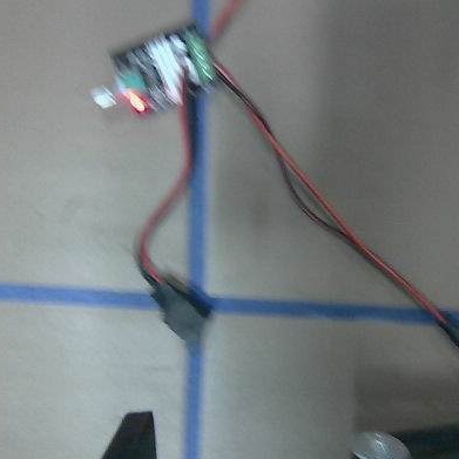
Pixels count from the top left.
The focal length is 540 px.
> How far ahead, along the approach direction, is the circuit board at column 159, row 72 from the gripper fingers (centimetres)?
approximately 14.7 centimetres
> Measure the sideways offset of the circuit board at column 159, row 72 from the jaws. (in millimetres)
left 76 millimetres
